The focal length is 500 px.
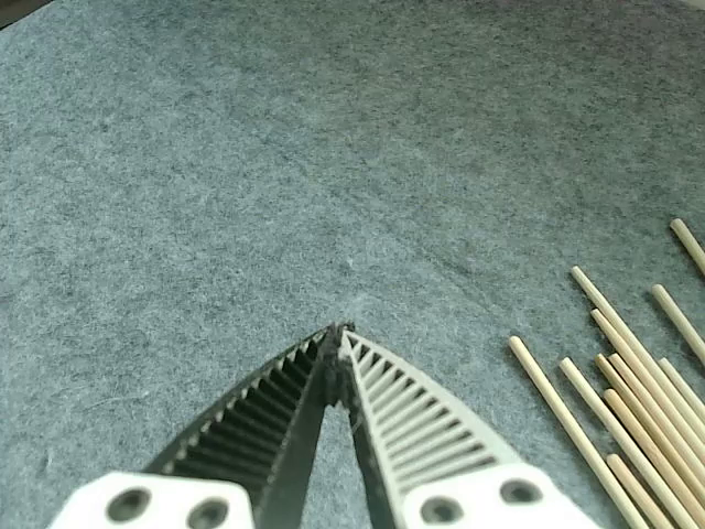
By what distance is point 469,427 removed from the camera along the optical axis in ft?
0.30

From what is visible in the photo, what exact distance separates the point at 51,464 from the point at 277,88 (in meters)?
0.23

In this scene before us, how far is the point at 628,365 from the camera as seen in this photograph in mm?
223

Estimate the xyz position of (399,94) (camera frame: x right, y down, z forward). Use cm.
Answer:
(2.9, -10.7, 31.2)

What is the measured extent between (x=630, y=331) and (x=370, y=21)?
25.9cm

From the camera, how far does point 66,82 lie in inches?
12.30

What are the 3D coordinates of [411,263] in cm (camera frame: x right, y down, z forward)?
(3.0, -0.1, 25.1)

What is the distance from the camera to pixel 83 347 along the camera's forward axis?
227mm

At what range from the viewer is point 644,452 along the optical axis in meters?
0.21

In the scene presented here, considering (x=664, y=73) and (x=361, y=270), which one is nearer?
(x=361, y=270)

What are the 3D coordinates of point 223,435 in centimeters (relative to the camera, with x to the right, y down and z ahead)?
(-2.4, 3.1, 9.2)

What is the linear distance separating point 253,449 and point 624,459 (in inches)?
7.11

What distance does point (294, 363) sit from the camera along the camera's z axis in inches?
4.79

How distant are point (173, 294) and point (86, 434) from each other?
0.07 m

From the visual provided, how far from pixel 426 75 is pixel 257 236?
158mm

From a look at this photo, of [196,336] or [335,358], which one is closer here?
[335,358]

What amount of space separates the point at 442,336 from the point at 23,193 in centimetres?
23.4

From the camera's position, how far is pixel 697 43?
34.0 cm

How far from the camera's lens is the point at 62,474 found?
201 millimetres

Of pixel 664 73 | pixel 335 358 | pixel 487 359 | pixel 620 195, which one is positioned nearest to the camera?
pixel 335 358

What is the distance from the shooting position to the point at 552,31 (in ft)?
1.13

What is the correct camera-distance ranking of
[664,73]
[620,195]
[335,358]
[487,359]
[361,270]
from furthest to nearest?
[664,73], [620,195], [361,270], [487,359], [335,358]

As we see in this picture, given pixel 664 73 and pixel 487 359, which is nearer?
pixel 487 359
